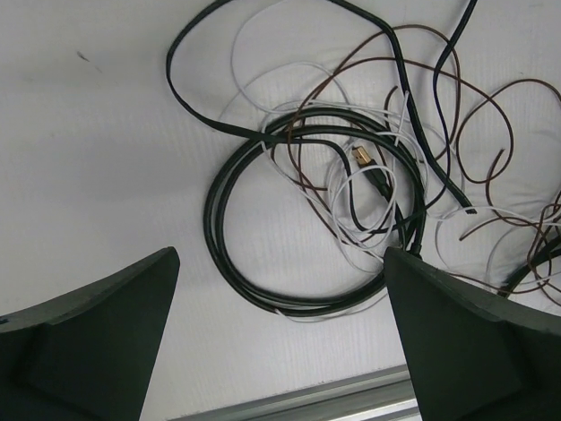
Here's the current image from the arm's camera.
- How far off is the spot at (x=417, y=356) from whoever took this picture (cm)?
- 11.3 centimetres
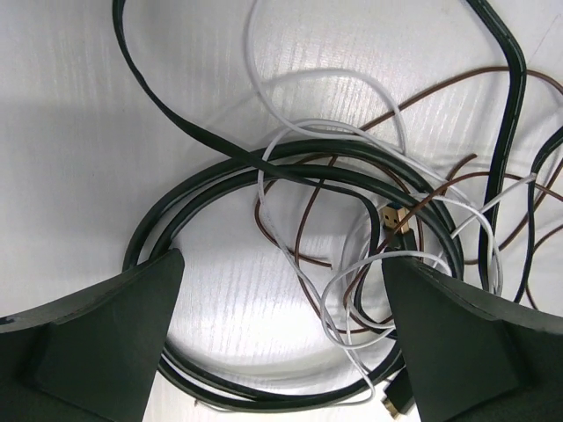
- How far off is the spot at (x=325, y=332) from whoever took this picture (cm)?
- 17.7 centimetres
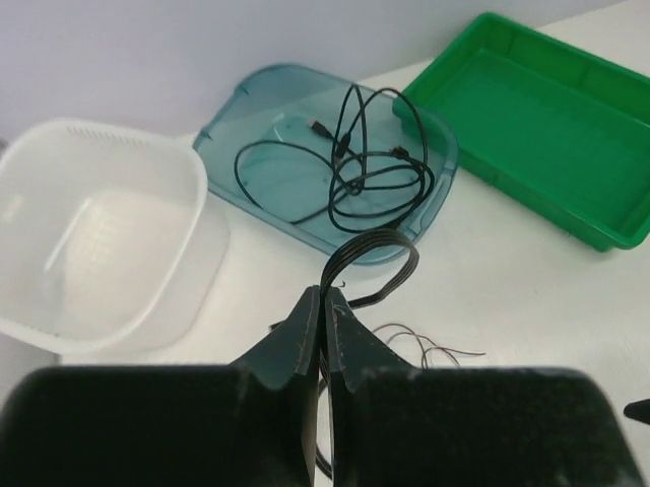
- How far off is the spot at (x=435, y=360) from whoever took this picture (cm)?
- 50.4 centimetres
